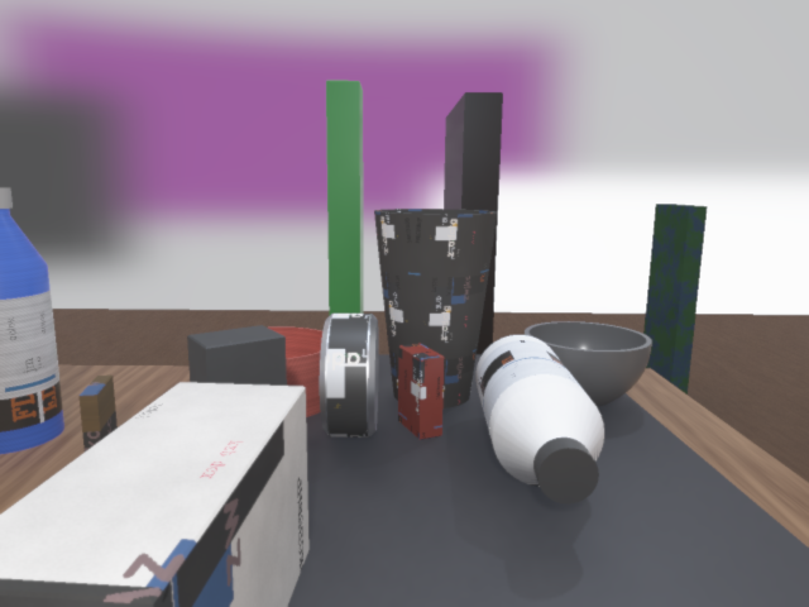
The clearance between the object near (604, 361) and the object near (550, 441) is 6 mm.
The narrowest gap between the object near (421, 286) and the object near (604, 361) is 38 mm.
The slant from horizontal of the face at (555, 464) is 90 deg.
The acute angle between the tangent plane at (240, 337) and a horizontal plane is 2 deg.
